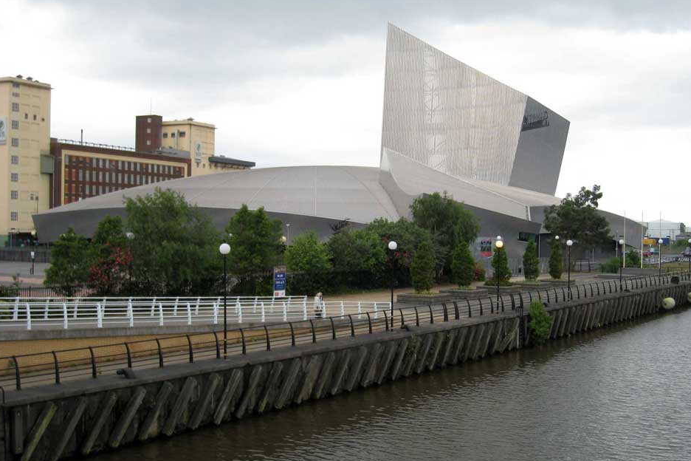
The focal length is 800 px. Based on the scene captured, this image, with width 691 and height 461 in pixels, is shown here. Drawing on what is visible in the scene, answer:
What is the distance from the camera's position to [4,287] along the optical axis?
38112 mm

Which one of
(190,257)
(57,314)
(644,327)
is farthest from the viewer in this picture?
(644,327)

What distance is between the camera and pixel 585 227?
7870cm

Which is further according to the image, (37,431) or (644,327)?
(644,327)

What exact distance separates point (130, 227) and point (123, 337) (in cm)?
1420

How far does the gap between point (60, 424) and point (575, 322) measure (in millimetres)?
33808

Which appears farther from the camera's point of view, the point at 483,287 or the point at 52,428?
the point at 483,287

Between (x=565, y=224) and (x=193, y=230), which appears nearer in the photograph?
(x=193, y=230)

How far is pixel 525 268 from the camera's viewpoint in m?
60.0

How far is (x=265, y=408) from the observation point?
2465 centimetres

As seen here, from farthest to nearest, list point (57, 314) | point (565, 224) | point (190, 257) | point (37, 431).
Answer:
point (565, 224)
point (190, 257)
point (57, 314)
point (37, 431)

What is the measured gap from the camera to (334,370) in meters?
27.6

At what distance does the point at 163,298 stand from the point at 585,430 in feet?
68.3

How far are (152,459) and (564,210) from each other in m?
64.6

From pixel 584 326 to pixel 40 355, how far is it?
1285 inches

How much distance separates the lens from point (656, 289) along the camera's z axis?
6122 centimetres

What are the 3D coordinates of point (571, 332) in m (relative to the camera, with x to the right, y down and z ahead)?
(12.91, 5.81, 45.83)

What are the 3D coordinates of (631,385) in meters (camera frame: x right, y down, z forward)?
(10.88, 5.88, 30.41)

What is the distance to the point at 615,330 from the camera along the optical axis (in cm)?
4922

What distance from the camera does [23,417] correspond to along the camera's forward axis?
18244mm

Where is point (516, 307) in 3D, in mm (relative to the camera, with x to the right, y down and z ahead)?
(8850, 3996, 41507)

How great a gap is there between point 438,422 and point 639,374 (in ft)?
40.2

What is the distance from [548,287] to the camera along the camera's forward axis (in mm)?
57809
